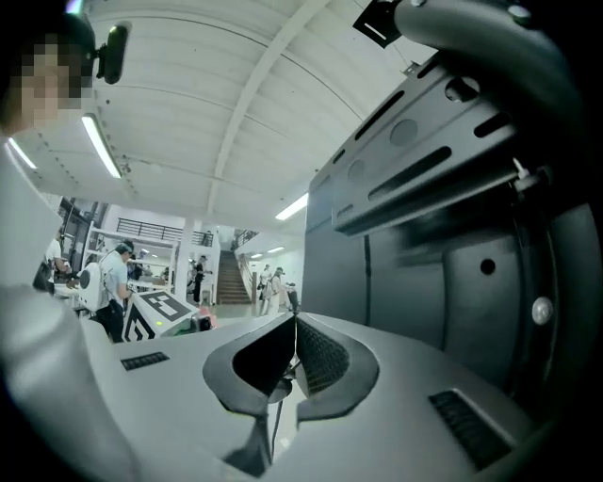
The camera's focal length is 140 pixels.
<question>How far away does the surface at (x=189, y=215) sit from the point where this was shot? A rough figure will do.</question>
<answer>Approximately 113 in.</answer>
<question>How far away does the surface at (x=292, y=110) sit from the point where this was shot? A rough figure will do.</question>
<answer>Approximately 46 in.</answer>
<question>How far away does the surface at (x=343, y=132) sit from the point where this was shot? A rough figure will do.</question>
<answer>Approximately 56 in.</answer>
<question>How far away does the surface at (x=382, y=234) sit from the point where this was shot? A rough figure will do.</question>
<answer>Approximately 8 in.</answer>
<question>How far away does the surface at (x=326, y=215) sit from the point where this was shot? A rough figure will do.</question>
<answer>Approximately 16 in.</answer>
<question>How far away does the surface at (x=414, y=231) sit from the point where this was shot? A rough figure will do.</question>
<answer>Approximately 6 in.</answer>
